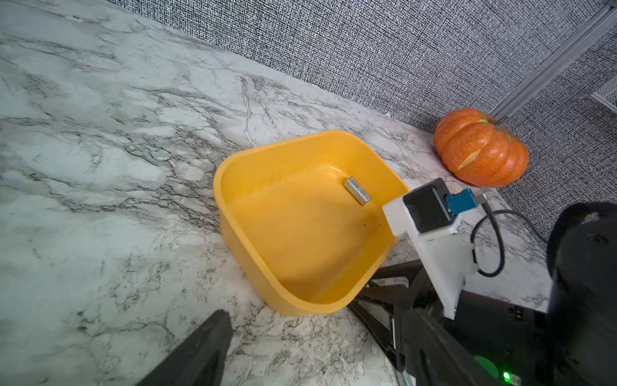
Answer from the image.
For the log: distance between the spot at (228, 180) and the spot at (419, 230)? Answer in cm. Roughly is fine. My estimate is 17 cm.
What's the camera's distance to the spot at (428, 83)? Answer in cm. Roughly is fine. Approximately 59 cm.
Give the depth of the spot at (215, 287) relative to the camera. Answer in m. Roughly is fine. Roughly 0.19 m.
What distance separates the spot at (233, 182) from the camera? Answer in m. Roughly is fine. Estimated at 0.21 m.
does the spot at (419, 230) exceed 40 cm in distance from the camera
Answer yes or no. No
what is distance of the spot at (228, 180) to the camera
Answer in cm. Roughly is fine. It's 20 cm away.
